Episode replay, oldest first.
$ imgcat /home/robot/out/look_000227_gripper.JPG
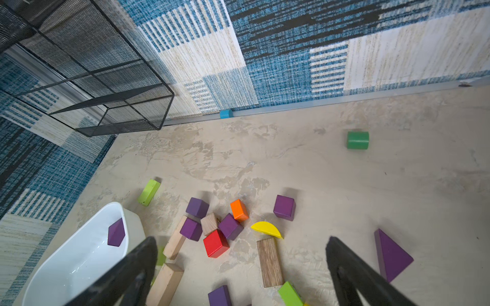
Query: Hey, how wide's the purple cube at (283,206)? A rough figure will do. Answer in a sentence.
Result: A grasp on the purple cube at (283,206) requires a jaw opening of about 3cm.
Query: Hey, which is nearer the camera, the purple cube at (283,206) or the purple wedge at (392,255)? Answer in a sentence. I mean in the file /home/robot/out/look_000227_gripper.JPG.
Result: Looking at the purple cube at (283,206) and the purple wedge at (392,255), what sits nearer the lens is the purple wedge.
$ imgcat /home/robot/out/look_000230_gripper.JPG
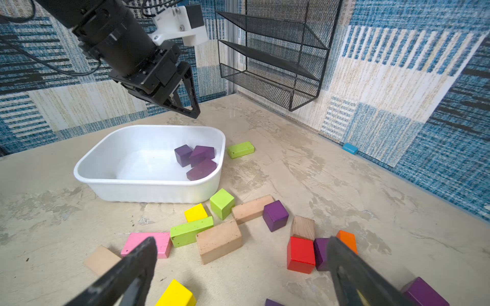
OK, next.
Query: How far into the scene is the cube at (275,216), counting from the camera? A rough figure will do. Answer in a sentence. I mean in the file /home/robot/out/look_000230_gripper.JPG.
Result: Measured from the camera, the cube at (275,216) is 27cm away.
